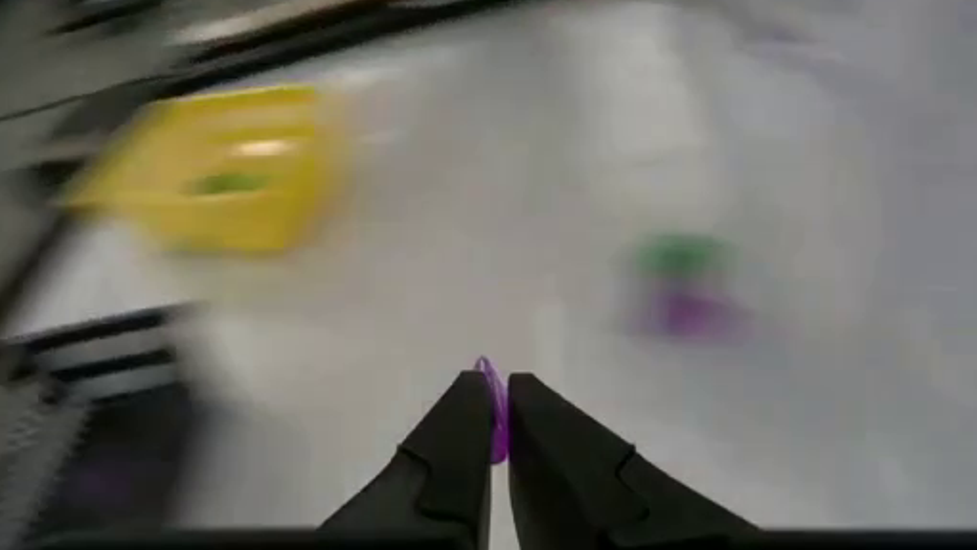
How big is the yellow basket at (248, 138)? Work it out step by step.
Real size ≈ 16.7 cm
Edge pixels: (94, 168), (340, 168)
Size in pixels = 340 − 94 = 246 px
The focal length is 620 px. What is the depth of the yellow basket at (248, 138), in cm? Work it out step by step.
Distance from the camera = focal length × real size ÷ size in pixels = 620 × 16.7 ÷ 246 = 42.1 cm
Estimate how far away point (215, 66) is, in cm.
60.1
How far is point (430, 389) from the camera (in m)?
0.284
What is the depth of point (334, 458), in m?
0.275
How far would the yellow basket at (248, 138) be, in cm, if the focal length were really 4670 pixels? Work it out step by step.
Distance from the camera = focal length × real size ÷ size in pixels = 4670 × 16.7 ÷ 246 = 317.0 cm
